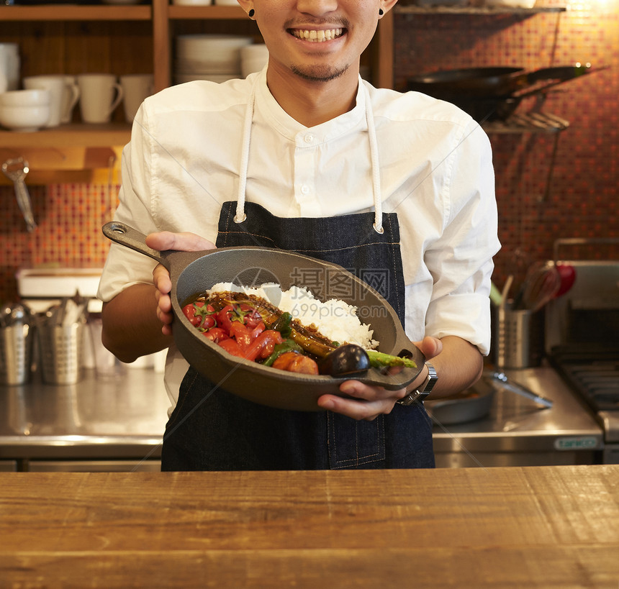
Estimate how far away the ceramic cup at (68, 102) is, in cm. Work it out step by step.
Endpoints: (71, 75), (68, 123)
Actual span ≈ 14.9 cm
Span in pixels = √((71 − 68)² + (123 − 75)²) = 48 px
Focal length ≈ 700 px
Distance from the camera = focal length × actual span / span in pixels = 700 × 14.9 / 48 = 217.3 cm
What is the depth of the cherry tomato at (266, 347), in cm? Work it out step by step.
Endpoints: (276, 331), (249, 360)
Actual span ≈ 5.3 cm
Span in pixels = √((276 − 249)² + (360 − 331)²) = 40 px
Distance from the camera = focal length × actual span / span in pixels = 700 × 5.3 / 40 = 92.8 cm
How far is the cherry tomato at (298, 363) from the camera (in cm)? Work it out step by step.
Endpoints: (273, 363), (318, 371)
Actual span ≈ 5.8 cm
Span in pixels = √((318 − 273)² + (371 − 363)²) = 46 px
Distance from the camera = focal length × actual span / span in pixels = 700 × 5.8 / 46 = 88.3 cm
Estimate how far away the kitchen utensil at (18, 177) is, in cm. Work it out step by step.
Endpoints: (7, 160), (35, 226)
Actual span ≈ 23.4 cm
Span in pixels = √((35 − 7)² + (226 − 160)²) = 72 px
Distance from the camera = focal length × actual span / span in pixels = 700 × 23.4 / 72 = 227.5 cm
